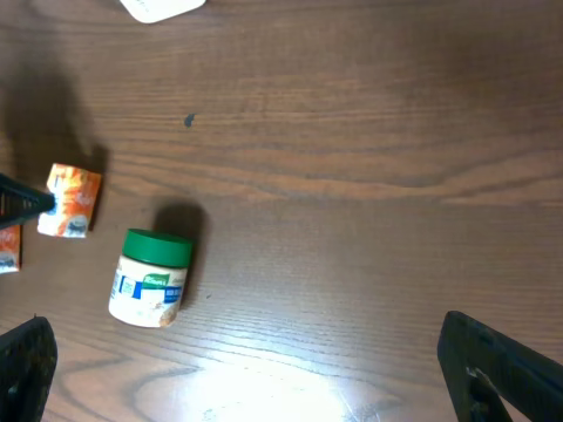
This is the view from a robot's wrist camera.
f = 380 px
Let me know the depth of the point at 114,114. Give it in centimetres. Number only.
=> 42.5
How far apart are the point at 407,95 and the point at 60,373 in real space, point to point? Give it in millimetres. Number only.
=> 481
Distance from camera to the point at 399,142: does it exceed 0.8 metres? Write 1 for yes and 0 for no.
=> 0
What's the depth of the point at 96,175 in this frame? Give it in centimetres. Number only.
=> 40.5
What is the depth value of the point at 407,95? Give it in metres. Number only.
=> 0.371
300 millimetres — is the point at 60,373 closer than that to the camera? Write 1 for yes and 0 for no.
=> 0
